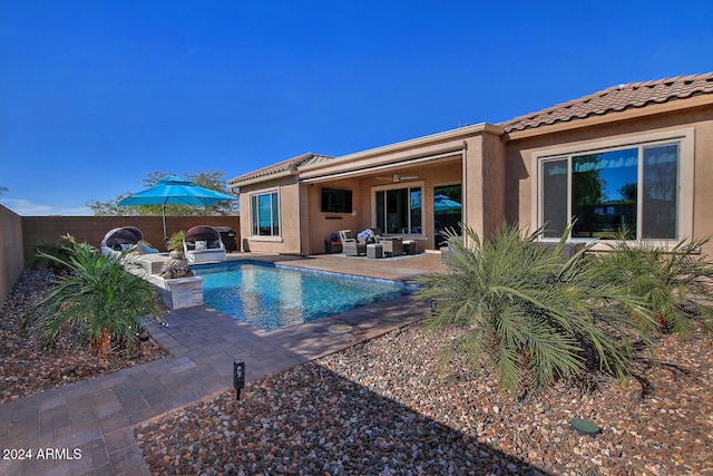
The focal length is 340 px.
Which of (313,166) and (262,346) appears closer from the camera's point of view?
(262,346)

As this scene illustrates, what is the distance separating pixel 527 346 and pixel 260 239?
14.9m

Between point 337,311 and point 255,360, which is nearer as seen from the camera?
point 255,360

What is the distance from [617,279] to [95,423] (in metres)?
5.31

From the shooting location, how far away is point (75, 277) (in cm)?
436

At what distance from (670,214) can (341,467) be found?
8.17 metres

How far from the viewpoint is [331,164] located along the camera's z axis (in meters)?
12.6

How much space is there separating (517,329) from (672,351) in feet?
7.42

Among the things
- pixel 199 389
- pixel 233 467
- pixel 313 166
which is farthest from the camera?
pixel 313 166

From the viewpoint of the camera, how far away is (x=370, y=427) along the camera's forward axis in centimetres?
259

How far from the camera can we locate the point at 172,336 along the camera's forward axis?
4.71m

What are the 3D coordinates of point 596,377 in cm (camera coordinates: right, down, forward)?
(220, 128, 310)

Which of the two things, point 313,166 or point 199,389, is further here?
point 313,166

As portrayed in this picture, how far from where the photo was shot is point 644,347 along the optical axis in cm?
356

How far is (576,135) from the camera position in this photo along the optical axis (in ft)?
26.0

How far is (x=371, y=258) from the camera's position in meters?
12.7

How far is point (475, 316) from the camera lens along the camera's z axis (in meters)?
2.85

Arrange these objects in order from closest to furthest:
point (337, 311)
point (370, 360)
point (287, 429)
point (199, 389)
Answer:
point (287, 429)
point (199, 389)
point (370, 360)
point (337, 311)

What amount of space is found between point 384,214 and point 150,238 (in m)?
11.8

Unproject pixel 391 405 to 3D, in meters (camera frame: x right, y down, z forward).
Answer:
(0.30, 1.43, 2.90)

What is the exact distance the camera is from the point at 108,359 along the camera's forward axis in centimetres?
392

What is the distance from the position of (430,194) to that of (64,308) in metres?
12.1

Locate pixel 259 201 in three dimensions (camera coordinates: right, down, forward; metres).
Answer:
(-4.76, -1.80, 16.52)
